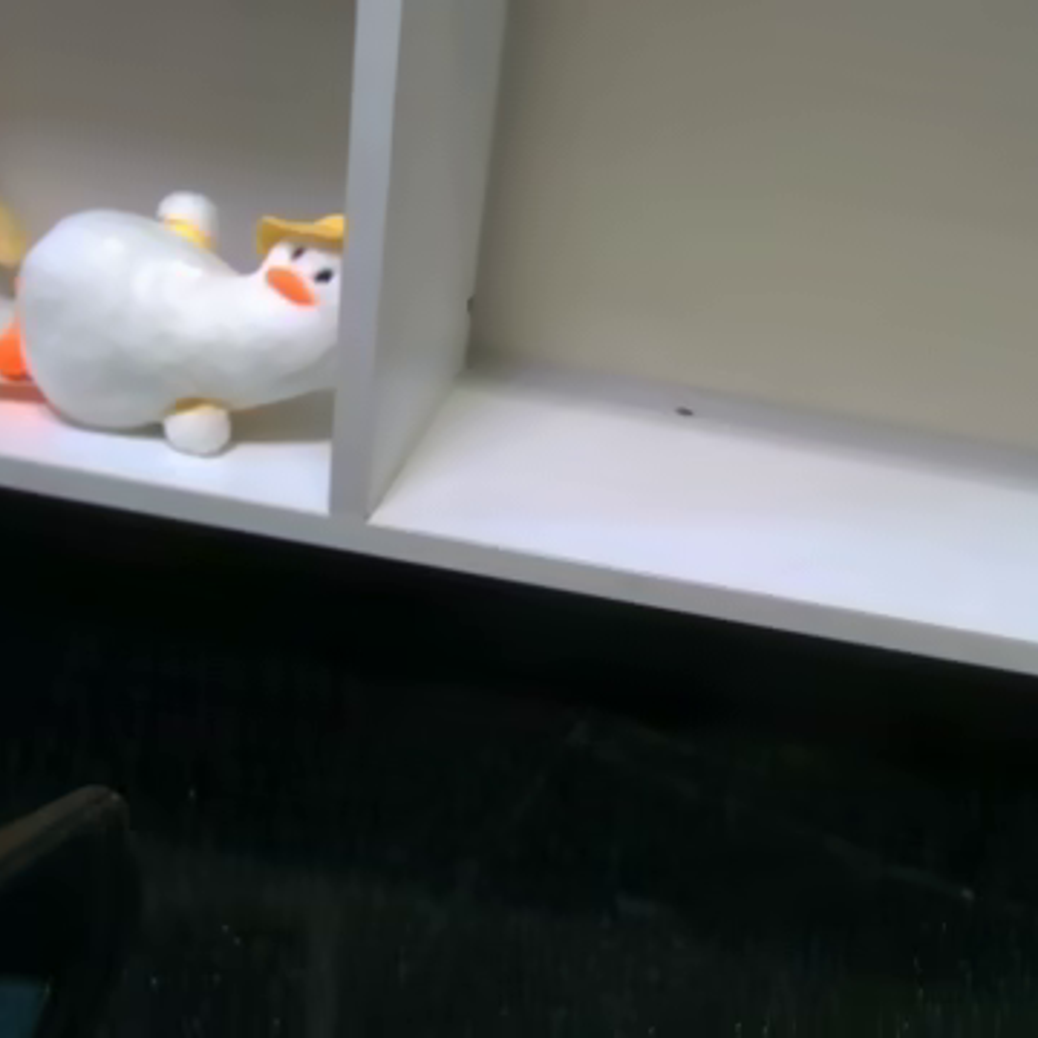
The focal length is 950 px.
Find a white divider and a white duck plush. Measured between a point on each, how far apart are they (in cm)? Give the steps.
White divider: at (428, 41), depth ≈ 28.1 cm
White duck plush: at (165, 341), depth ≈ 31.4 cm
Difference across the image ≈ 12.5 cm
Depth difference = 31.4 − 28.1 = 3.3 cm
Distance = √(difference across the image² + depth difference²) = √(12.5² + 3.3²) = 12.9 cm
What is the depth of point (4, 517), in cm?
44.2
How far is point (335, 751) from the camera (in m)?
0.34
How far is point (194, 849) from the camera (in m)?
0.29
